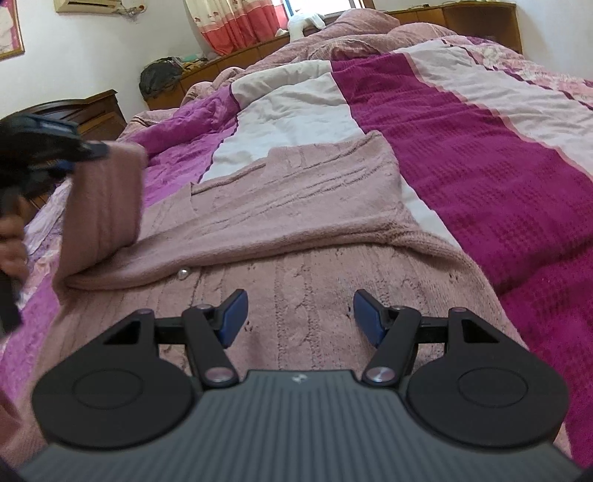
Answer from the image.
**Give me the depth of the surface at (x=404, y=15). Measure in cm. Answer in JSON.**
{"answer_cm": 164.7}

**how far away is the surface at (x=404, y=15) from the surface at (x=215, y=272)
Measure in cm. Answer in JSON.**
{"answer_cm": 248.3}

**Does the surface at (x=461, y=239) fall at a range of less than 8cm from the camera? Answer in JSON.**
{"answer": false}

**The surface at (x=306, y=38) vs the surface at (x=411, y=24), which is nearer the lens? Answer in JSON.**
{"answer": "surface at (x=411, y=24)"}

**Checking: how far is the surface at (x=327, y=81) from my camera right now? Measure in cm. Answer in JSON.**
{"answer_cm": 57.0}

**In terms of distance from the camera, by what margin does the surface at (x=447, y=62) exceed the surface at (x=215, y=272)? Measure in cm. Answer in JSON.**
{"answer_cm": 26.2}

